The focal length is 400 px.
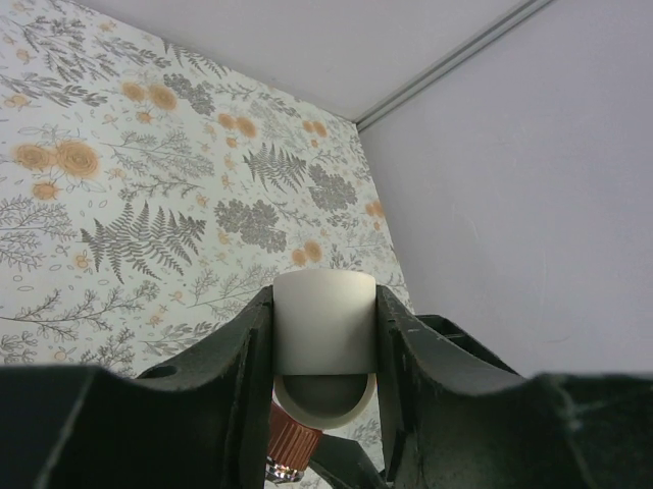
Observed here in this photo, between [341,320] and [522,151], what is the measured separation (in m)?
0.788

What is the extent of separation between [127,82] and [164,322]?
1.070ft

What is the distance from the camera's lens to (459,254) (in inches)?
33.93

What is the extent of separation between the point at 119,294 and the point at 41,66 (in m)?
0.278

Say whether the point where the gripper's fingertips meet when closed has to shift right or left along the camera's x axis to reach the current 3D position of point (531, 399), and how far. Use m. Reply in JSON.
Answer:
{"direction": "right", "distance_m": 0.022}

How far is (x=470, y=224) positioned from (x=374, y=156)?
0.292 meters

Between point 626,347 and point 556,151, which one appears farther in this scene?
point 556,151

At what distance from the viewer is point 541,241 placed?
0.762 m

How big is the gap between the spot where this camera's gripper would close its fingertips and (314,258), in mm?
535

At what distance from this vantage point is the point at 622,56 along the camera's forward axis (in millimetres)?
685

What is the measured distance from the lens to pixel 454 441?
0.186ft

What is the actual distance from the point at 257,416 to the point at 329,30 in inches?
28.73

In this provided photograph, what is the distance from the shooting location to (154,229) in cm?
48.1

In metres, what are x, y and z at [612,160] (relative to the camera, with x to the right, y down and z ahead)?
(0.490, -0.149, 0.692)

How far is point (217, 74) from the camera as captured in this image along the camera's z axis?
0.669m

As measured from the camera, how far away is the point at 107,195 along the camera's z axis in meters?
0.454

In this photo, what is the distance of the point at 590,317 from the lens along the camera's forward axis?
71.1cm

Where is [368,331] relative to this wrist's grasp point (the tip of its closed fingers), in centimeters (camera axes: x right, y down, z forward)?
(1.4, 0.8, -2.2)

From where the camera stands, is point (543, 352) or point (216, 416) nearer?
point (216, 416)

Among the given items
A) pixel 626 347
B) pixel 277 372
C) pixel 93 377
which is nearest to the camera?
pixel 93 377

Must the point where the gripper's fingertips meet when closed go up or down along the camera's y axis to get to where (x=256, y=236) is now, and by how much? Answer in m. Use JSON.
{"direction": "up", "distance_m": 0.033}

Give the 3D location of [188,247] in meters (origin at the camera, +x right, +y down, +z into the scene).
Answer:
(-0.184, 0.002, 0.507)

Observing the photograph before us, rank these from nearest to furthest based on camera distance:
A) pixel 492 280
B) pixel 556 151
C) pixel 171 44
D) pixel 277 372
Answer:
pixel 277 372 → pixel 171 44 → pixel 556 151 → pixel 492 280

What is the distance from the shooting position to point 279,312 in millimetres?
128

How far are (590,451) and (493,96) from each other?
0.910 meters

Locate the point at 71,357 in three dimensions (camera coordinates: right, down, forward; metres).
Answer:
(-0.246, 0.105, 0.373)
